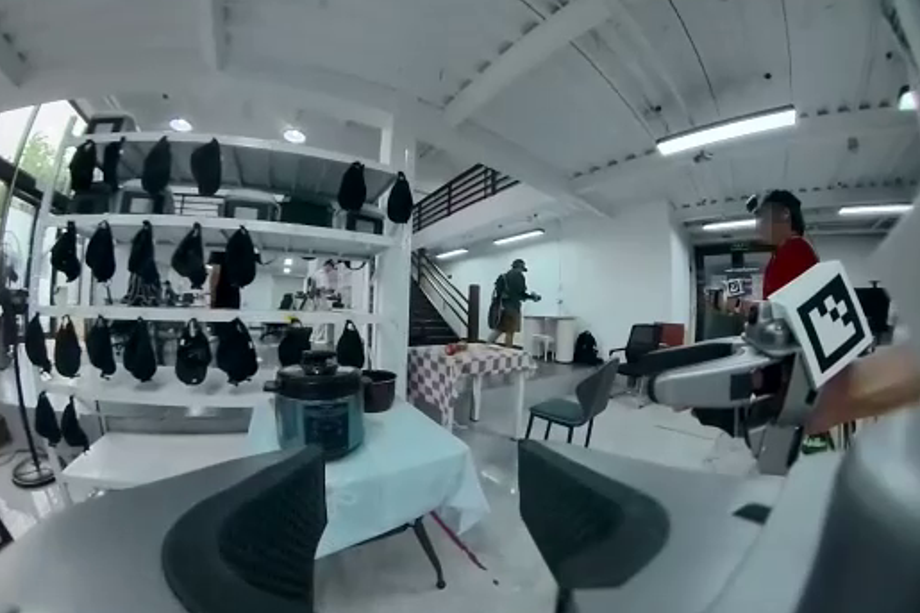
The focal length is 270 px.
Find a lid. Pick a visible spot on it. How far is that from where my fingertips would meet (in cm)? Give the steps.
Where the fingertips would meet: pixel (442, 436), depth ≈ 11.0 cm
Lid: pixel (318, 381), depth ≈ 63.9 cm
Forward = object depth − fingertip depth = 63.9 − 11.0 = 52.9 cm
Right of the fingertips ≈ -27.1 cm
Down from the fingertips ≈ 12.0 cm
Straight-line distance = √(forward² + right² + down²) = √(52.9² + (-27.1)² + 12.0²) = 60.6 cm
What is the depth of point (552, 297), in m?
4.566
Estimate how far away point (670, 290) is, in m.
2.997
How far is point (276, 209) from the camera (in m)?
1.317
